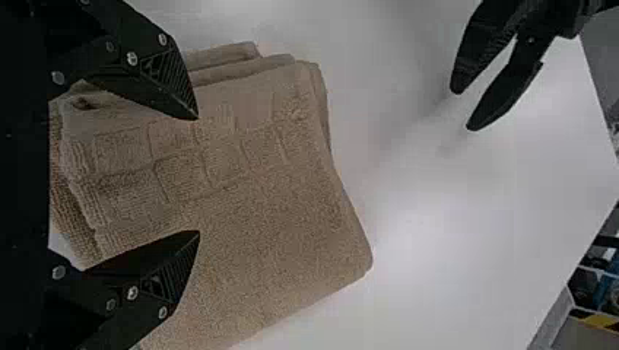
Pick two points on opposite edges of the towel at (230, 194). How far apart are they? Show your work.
Actual size ≈ 18.6 cm
Endpoints: (68, 239), (333, 166)
Size in the image = √((333 − 68)² + (239 − 166)²) = 275 px
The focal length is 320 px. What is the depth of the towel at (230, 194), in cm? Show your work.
Distance from the camera = focal length × actual size ÷ size in the image = 320 × 18.6 ÷ 275 = 21.6 cm
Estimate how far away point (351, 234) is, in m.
0.26
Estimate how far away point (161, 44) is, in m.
0.15
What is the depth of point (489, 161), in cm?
40.0
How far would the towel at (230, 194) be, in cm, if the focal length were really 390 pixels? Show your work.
Distance from the camera = focal length × actual size ÷ size in the image = 390 × 18.6 ÷ 275 = 26.4 cm
